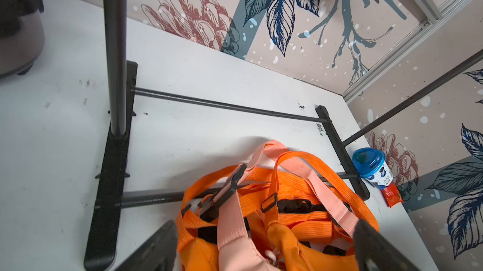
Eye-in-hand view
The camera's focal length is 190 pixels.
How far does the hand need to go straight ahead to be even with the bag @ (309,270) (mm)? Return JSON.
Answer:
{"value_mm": 63}
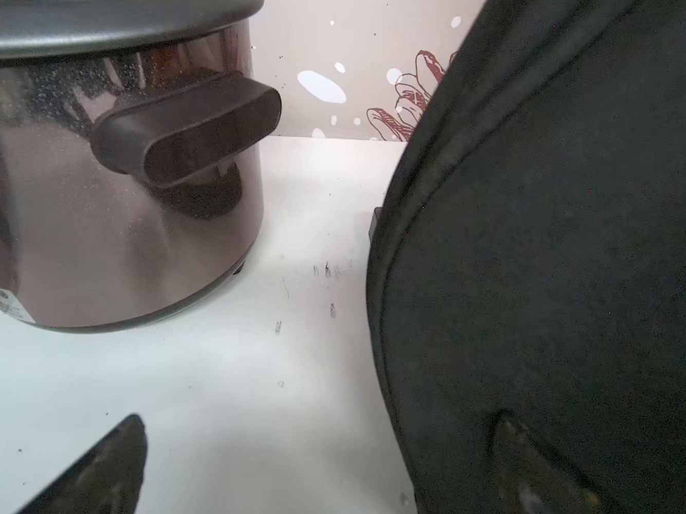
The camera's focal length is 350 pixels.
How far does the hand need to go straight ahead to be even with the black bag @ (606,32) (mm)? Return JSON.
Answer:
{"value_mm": 10}
